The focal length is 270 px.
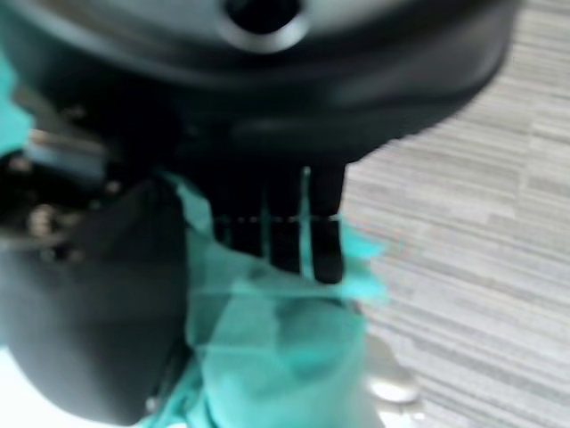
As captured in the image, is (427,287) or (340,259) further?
(427,287)

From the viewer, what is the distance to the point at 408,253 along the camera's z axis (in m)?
0.605

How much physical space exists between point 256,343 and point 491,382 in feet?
2.058

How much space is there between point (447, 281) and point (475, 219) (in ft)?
0.473

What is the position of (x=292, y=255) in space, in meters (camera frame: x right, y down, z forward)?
(0.003, 0.011, 0.093)

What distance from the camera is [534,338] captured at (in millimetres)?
499

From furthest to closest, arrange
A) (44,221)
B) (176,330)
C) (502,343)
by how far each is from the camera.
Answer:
(502,343) > (176,330) > (44,221)

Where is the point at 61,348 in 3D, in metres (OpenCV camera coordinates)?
(-0.048, 0.027, 0.058)

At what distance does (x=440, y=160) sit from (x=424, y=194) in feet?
0.290

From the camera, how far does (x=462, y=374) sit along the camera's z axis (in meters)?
0.513

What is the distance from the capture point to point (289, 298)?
0.088 m

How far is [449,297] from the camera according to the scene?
55.7 centimetres

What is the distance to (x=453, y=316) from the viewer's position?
54.6 centimetres

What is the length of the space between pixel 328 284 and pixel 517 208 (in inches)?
25.84

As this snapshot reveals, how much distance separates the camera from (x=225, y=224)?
0.312ft

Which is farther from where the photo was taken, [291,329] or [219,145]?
[291,329]

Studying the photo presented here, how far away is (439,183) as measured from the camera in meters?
0.611

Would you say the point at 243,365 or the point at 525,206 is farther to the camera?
the point at 525,206

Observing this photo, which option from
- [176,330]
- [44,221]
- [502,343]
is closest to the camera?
[44,221]

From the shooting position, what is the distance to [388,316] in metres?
0.577

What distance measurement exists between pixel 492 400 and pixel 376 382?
0.538 meters

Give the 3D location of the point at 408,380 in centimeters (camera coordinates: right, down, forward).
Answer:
(7.8, 9.8, 16.8)

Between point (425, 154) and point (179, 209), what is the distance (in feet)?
2.263
